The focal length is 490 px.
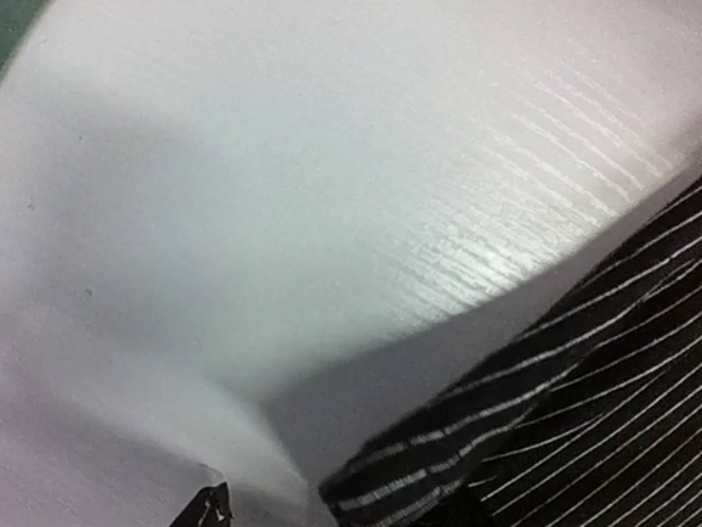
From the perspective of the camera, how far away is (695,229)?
0.321 feet

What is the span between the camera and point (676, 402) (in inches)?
3.72

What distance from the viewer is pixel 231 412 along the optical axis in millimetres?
95

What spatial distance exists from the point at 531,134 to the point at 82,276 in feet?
0.33

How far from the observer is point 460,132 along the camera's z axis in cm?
9.7

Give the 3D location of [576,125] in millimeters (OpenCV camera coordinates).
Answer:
(50, -30, 98)

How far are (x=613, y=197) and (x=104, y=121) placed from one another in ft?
0.37

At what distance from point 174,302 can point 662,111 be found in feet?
0.40

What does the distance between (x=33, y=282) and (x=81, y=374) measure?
0.075ft

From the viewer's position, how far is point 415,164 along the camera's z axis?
3.79 inches

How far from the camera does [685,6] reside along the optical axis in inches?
3.95

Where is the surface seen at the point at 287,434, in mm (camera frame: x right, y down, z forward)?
(-13, 35, 96)

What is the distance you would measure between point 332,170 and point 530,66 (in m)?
0.05

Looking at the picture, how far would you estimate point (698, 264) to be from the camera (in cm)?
9.8

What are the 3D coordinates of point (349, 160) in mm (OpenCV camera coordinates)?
(0, -20, 95)

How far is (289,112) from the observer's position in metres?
0.09

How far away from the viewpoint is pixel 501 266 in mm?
98

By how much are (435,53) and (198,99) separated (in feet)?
0.17
